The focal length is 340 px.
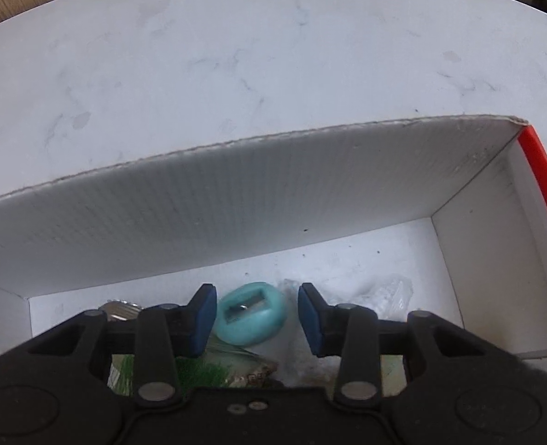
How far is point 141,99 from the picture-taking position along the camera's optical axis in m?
0.231

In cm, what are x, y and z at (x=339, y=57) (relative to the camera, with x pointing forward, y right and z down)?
(25.8, 5.6, -13.6)

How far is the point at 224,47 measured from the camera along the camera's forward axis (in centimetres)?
25.4

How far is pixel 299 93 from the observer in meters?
0.241

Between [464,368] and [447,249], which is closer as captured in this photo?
[464,368]

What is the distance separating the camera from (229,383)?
12.8cm

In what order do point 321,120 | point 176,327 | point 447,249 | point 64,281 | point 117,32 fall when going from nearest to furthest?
1. point 176,327
2. point 64,281
3. point 447,249
4. point 321,120
5. point 117,32

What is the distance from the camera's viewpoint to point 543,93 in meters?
0.279

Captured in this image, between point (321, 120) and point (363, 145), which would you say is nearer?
point (363, 145)

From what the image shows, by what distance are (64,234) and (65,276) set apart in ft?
0.177

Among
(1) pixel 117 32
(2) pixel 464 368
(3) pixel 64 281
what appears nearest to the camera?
(2) pixel 464 368

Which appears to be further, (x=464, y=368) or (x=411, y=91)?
(x=411, y=91)

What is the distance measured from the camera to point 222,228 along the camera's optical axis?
0.487 ft

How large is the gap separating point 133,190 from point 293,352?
0.377 feet

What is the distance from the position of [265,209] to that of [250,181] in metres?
0.025

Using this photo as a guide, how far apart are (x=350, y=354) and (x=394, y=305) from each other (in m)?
0.104

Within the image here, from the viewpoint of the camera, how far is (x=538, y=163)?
0.111 m

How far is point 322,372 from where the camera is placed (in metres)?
0.165

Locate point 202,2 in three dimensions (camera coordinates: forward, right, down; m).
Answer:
(0.277, -0.066, -0.212)

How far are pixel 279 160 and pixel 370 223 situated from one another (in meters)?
0.097

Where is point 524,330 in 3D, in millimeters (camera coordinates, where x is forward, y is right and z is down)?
(130, 124, 54)

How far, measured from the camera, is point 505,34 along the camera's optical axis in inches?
12.22

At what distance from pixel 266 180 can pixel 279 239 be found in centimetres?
6.3
